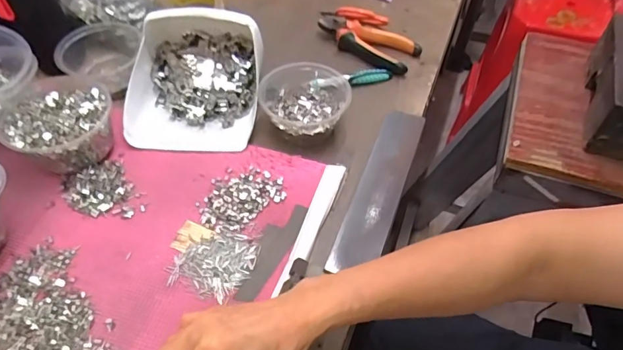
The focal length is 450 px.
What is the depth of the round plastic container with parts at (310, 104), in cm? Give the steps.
Opposite edges: (257, 99), (351, 99)
Physical size across the line of sight ≈ 11.4 cm
Apparent size = 351 − 257 = 94 px
Distance from the camera = focal length × physical size ÷ apparent size = 450 × 11.4 ÷ 94 = 54.6 cm
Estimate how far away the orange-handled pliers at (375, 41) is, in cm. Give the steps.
Opposite edges: (318, 21), (417, 57)
Physical size across the line of sight ≈ 15.1 cm
Apparent size = √((417 − 318)² + (57 − 21)²) = 105 px
Distance from the camera = focal length × physical size ÷ apparent size = 450 × 15.1 ÷ 105 = 64.7 cm
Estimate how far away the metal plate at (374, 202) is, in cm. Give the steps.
Opposite edges: (413, 114), (349, 267)
Physical size across the line of sight ≈ 18.7 cm
Apparent size = √((413 − 349)² + (267 − 114)²) = 166 px
Distance from the camera = focal length × physical size ÷ apparent size = 450 × 18.7 ÷ 166 = 50.7 cm
